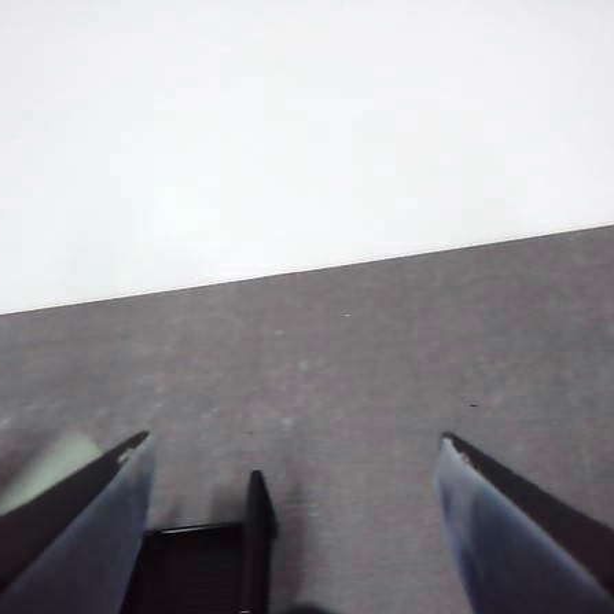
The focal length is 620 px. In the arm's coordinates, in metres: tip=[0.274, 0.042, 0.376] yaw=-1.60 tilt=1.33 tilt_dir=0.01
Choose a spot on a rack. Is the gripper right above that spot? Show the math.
Rack: at (197, 584)
Going straight down, the gripper lands: below the picture
Gap right in the picture ≈ -0.126 m
Gap up in the picture ≈ 0.200 m
Picture right, in the arm's axes = (cos(yaw), sin(yaw)) = (cos(-1.60), sin(-1.60)) = (-0.029, -1.000)
Picture up, in the arm's axes = (-sin(yaw), cos(yaw)) = (1.000, -0.029)
Move = gap right × picture right + gap up × picture up = -0.126 × (-0.029, -1.000) + 0.200 × (1.000, -0.029) = (0.204, 0.120) m
Target = tip + move = (0.274, 0.042) + (0.204, 0.120) = (0.478, 0.162) m
Distance to move = √(0.204² + 0.120²) = 0.237 m
Lined up (within 0.02 m)? 0.237 ≥ 0.02, so no
